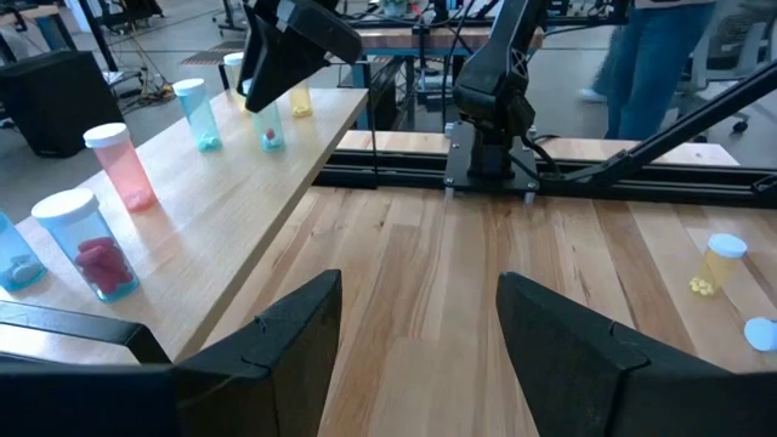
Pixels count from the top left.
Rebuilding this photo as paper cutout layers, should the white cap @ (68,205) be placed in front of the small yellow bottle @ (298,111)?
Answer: Yes.
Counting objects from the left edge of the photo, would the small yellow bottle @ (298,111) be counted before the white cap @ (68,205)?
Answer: No.
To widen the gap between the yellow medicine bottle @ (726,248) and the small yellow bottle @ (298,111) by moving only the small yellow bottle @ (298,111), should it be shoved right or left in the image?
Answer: Left.
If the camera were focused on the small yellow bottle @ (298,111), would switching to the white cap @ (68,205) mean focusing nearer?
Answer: Yes.
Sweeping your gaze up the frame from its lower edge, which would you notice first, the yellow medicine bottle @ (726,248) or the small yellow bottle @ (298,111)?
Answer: The yellow medicine bottle.
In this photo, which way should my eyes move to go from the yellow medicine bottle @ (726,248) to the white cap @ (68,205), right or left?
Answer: Left.
